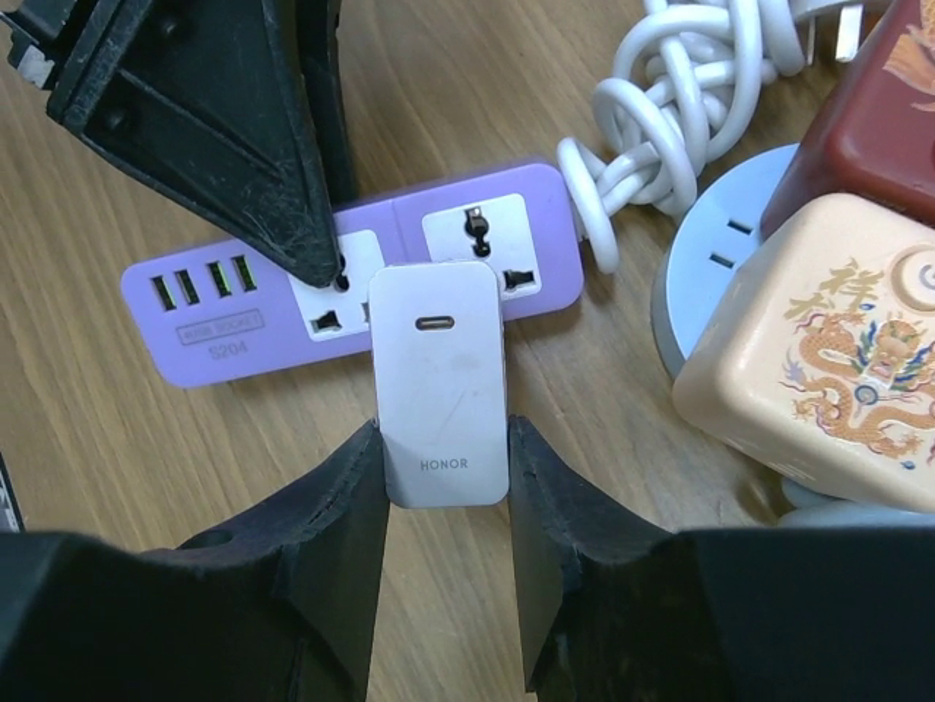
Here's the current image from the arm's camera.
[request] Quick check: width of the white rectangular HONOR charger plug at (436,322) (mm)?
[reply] 29 mm
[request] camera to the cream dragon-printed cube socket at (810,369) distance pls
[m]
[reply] 0.118 m
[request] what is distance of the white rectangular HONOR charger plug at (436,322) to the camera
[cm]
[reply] 13.0 cm
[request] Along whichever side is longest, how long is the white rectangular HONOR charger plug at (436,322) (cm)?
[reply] 5.7 cm
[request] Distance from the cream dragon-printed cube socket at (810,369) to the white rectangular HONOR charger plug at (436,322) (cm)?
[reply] 7.9 cm
